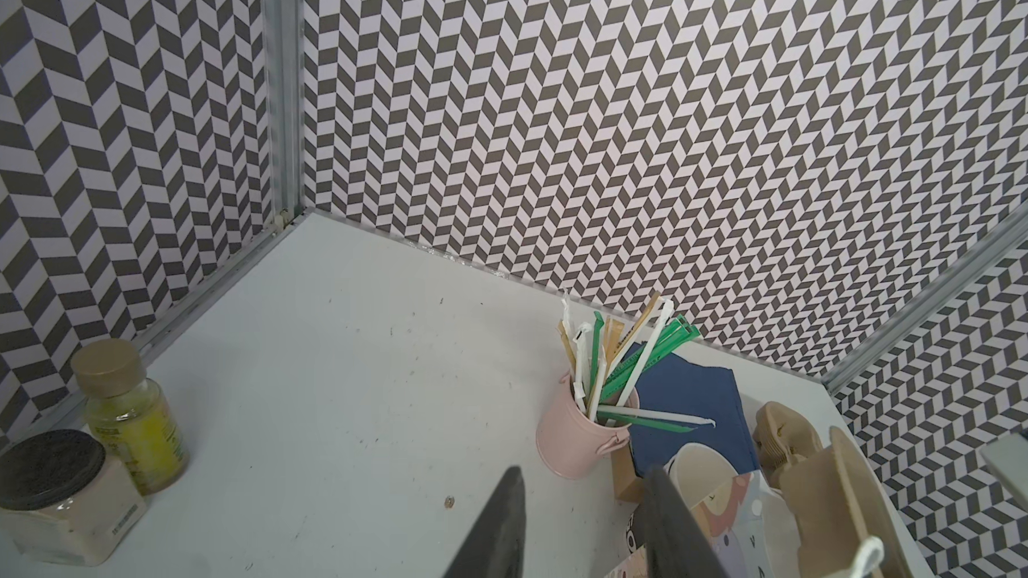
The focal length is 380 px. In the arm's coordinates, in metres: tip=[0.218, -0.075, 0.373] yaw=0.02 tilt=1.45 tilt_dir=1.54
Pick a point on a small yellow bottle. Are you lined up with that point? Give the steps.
Small yellow bottle: pixel (131, 420)
Where the gripper would land if lowered straight down: below the picture
Error right in the picture: about -0.228 m
Error up in the picture: about 0.116 m
Picture right, in the arm's axes = (cos(yaw), sin(yaw)) = (cos(0.02), sin(0.02)) = (1.000, 0.020)
Picture up, in the arm's axes = (-sin(yaw), cos(yaw)) = (-0.020, 1.000)
Move = error right * picture right + error up * picture up = -0.228 * (1.000, 0.020) + 0.116 * (-0.020, 1.000) = (-0.230, 0.111) m
Goal = tip + move = (0.218, -0.075) + (-0.230, 0.111) = (-0.012, 0.036) m
Length of the move = sqrt((-0.230)^2 + 0.111^2) = 0.255 m
Lined up (within 0.02 m)? 0.255 >= 0.02, so no
